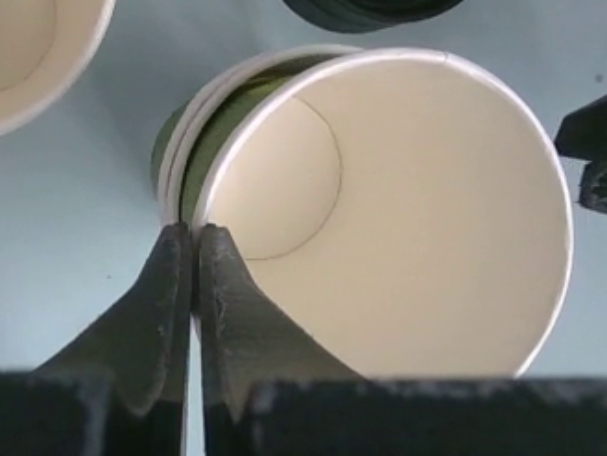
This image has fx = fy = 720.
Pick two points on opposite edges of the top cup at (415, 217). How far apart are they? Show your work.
True span ≈ 10.0 cm
Endpoints: (243, 65), (547, 334)
Apparent span = sqrt((547 - 243)^2 + (334 - 65)^2) = 406 px
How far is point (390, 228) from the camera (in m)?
0.208
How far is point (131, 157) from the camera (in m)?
0.313
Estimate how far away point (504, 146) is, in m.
0.169
